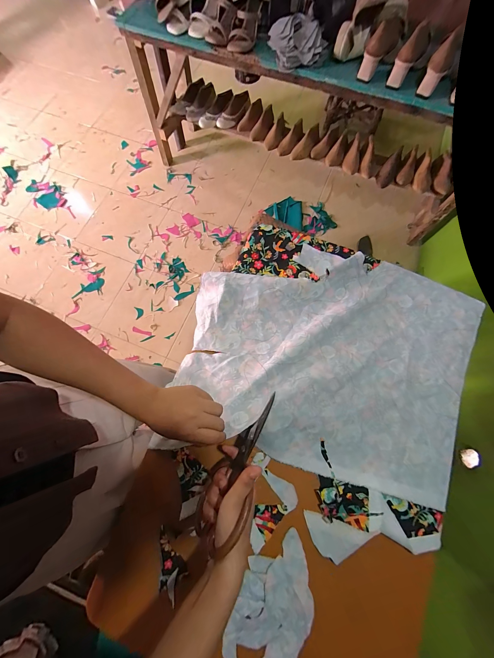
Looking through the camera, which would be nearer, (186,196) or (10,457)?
(10,457)

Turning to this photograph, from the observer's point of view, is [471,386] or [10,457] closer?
[10,457]

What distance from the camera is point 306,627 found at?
345mm

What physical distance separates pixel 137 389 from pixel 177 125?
5.316 feet

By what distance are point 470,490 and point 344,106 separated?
1.816 metres

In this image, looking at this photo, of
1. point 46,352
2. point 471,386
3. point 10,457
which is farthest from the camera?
point 471,386

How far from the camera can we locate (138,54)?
0.996 m

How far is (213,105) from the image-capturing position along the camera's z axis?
1239mm

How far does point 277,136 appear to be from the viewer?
1.210 m

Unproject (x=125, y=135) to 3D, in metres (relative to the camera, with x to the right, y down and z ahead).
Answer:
(-0.776, -1.242, 1.526)

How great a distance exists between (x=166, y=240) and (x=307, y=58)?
3.061 feet

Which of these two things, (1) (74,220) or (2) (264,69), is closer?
(2) (264,69)

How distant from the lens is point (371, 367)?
43.7 cm

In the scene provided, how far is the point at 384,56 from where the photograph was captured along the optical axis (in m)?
0.775

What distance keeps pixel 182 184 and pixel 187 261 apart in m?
0.527

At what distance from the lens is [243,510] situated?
10.52 inches

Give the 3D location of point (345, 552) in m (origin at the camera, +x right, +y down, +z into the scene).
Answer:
(0.148, 0.335, 0.357)

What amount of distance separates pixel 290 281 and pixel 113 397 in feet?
1.153

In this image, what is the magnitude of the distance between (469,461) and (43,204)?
223.4cm

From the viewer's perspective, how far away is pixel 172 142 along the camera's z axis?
4.676 ft

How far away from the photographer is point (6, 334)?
250mm

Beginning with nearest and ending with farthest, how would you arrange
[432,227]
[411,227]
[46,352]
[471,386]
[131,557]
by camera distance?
[46,352], [131,557], [471,386], [432,227], [411,227]

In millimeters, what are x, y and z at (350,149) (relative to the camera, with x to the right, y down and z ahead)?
(478, -828, 1098)
